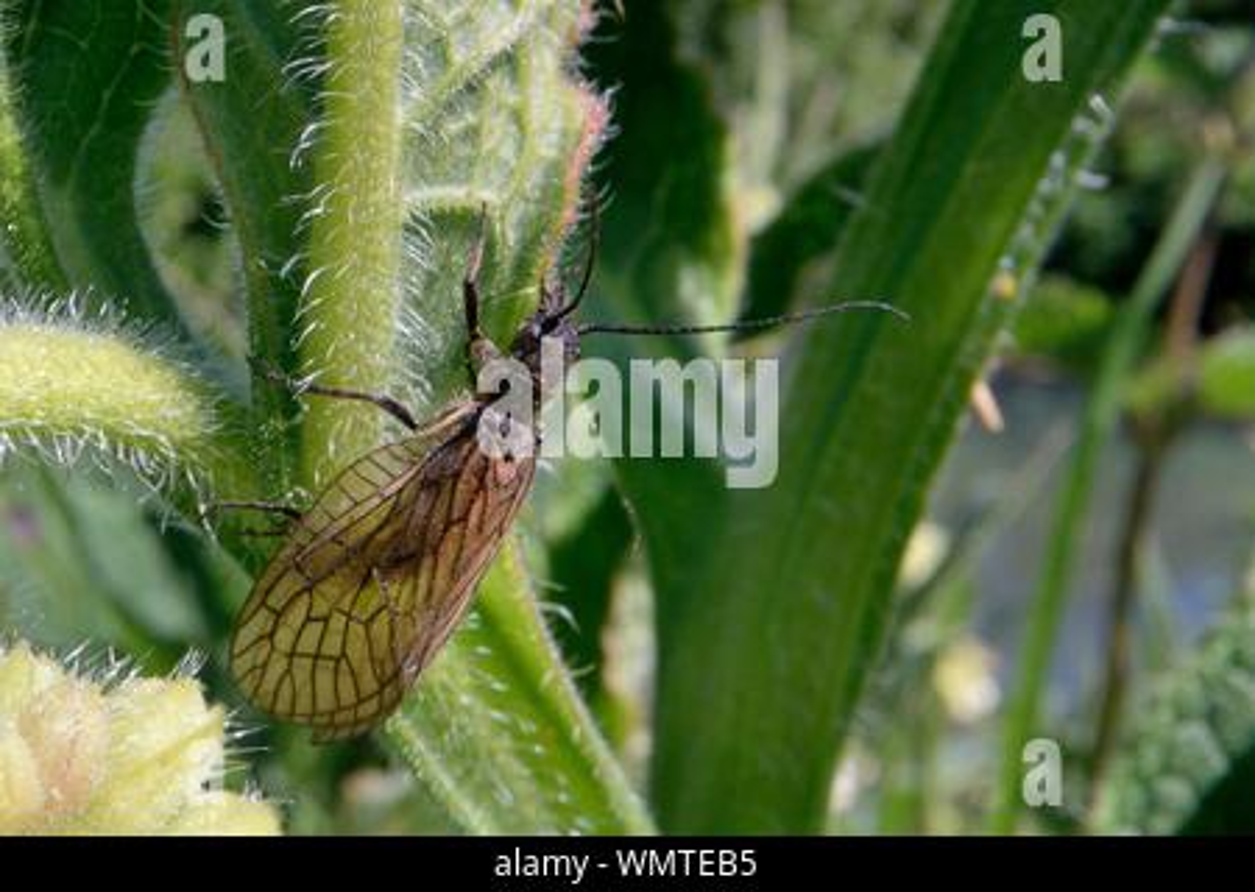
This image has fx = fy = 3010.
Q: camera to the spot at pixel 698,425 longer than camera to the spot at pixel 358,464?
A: Yes
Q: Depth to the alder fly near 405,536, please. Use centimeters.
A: 10.3 centimeters
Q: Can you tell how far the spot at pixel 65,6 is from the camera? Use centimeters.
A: 10.2 centimeters
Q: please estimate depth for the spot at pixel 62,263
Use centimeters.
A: 10.0 centimeters
